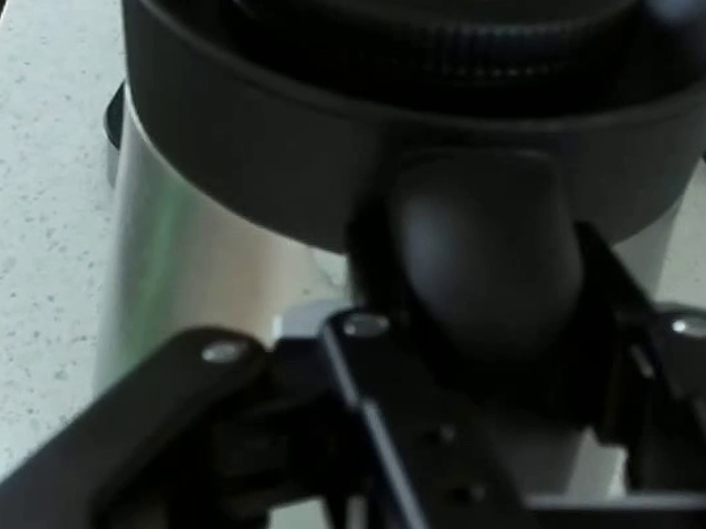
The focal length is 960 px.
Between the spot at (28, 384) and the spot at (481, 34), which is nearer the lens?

spot at (481, 34)

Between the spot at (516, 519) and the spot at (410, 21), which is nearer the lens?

spot at (516, 519)

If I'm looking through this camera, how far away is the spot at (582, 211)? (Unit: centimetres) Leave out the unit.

16.8

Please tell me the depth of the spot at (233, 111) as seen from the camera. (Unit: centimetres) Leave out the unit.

15.8

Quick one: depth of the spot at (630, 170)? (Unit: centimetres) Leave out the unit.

16.7

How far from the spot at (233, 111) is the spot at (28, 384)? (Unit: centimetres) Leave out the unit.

22.3

